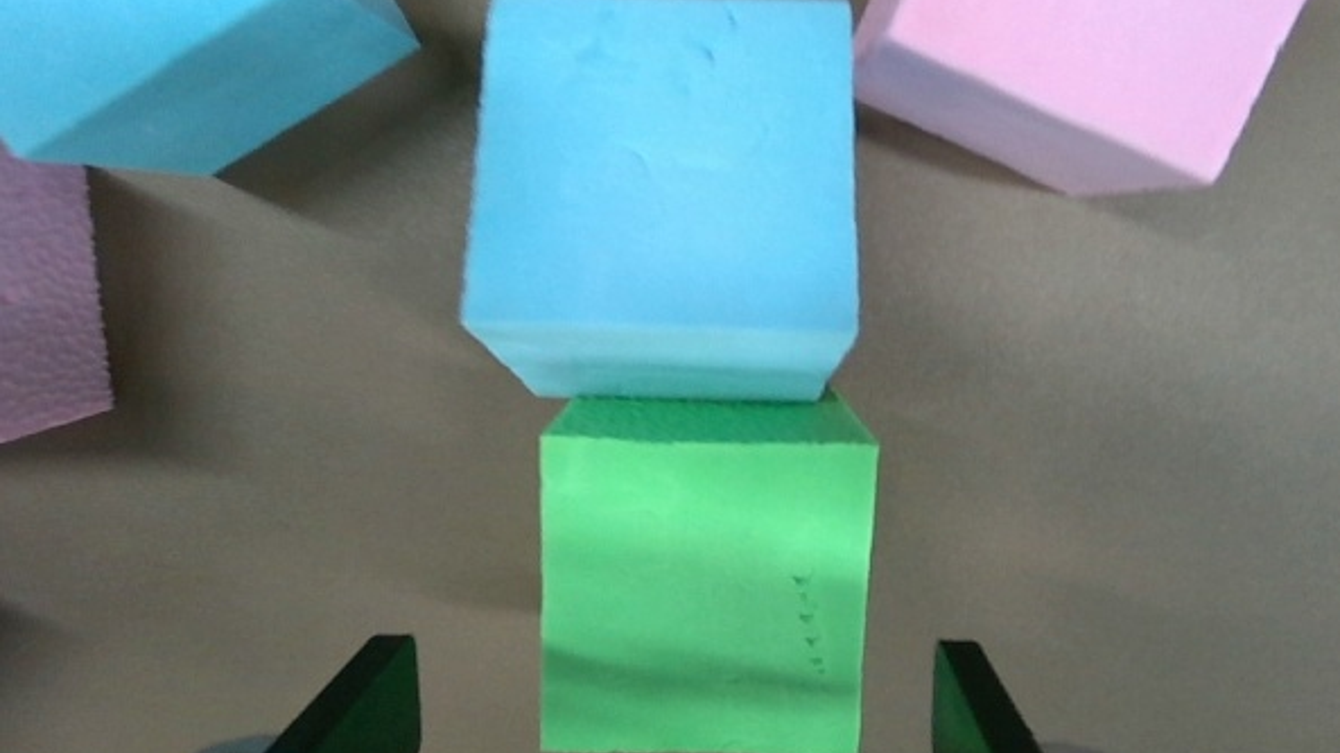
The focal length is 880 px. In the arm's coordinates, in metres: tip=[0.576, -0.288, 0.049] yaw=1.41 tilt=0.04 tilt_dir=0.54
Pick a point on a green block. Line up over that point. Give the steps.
Green block: at (706, 523)
Spot straight below the gripper: (675, 689)
Gap right in the image ≈ 0.007 m
Gap up in the image ≈ 0.037 m
Image right, in the arm's axes = (cos(yaw), sin(yaw)) = (cos(1.41), sin(1.41)) = (0.160, 0.987)
Image up, in the arm's axes = (-sin(yaw), cos(yaw)) = (-0.987, 0.160)
Move = gap right · image right + gap up · image up = 0.007 · (0.160, 0.987) + 0.037 · (-0.987, 0.160) = (-0.035, 0.013) m
Target = tip + move = (0.576, -0.288) + (-0.035, 0.013) = (0.541, -0.275) m
Length of the move = √((-0.035)² + 0.013²) = 0.037 m
Lined up before moving (within 0.02 m)? 0.037 ≥ 0.02, so no
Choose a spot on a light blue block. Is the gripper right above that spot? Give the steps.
Light blue block: at (665, 245)
Spot straight below the gripper: (675, 689)
Gap right in the image ≈ 0.002 m
Gap up in the image ≈ 0.082 m
Image right, in the arm's axes = (cos(yaw), sin(yaw)) = (cos(1.41), sin(1.41)) = (0.160, 0.987)
Image up, in the arm's axes = (-sin(yaw), cos(yaw)) = (-0.987, 0.160)
Move = gap right · image right + gap up · image up = 0.002 · (0.160, 0.987) + 0.082 · (-0.987, 0.160) = (-0.081, 0.015) m
Target = tip + move = (0.576, -0.288) + (-0.081, 0.015) = (0.495, -0.273) m
Length of the move = √((-0.081)² + 0.015²) = 0.082 m
Lined up (within 0.02 m)? 0.082 ≥ 0.02, so no
